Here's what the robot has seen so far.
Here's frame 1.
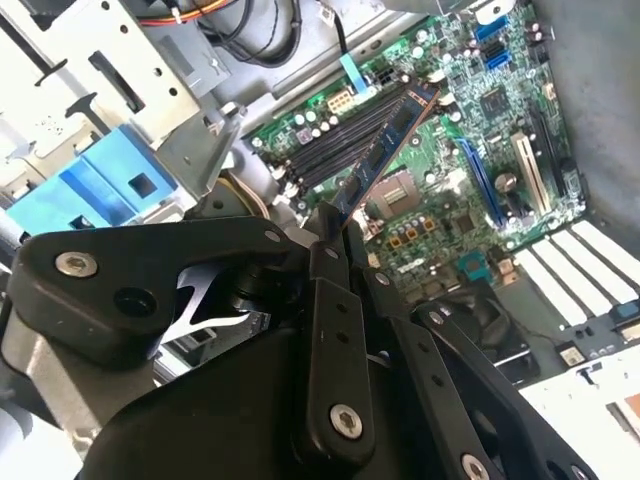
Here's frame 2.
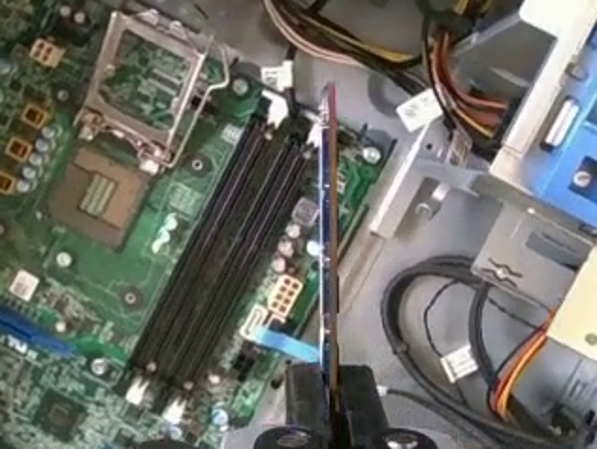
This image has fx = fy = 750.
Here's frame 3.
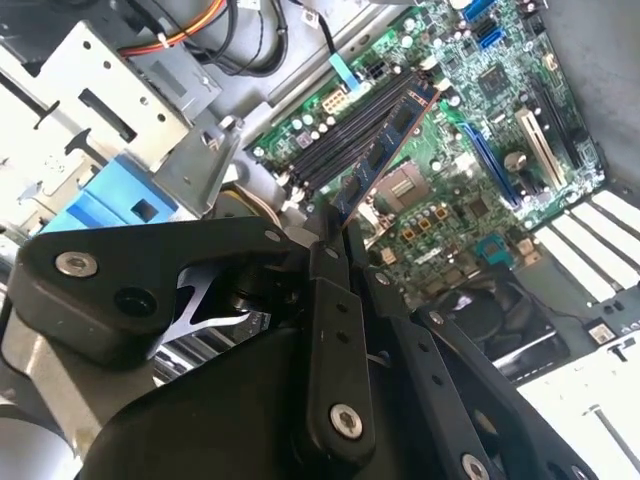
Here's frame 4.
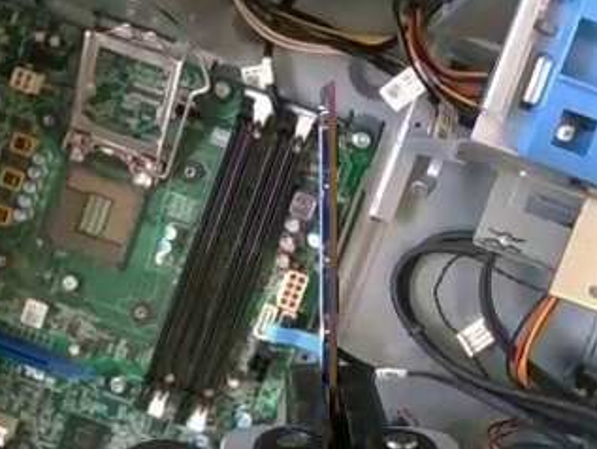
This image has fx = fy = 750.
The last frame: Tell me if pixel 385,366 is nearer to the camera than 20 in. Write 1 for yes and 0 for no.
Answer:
1
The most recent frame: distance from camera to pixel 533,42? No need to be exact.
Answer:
8 in, roughly.
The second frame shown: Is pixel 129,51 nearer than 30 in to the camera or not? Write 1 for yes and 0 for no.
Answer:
1
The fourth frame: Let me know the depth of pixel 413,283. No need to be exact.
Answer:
The camera is 15 in from pixel 413,283.
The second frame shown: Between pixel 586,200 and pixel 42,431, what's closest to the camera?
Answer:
Pixel 586,200 sits closer.
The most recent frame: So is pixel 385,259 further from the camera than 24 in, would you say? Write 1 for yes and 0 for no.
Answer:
0
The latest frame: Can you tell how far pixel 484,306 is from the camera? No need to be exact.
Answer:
Approximately 14 in.
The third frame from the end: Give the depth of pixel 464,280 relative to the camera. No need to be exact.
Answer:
Maybe 15 in.
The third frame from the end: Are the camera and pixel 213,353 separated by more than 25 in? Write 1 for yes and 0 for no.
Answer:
0
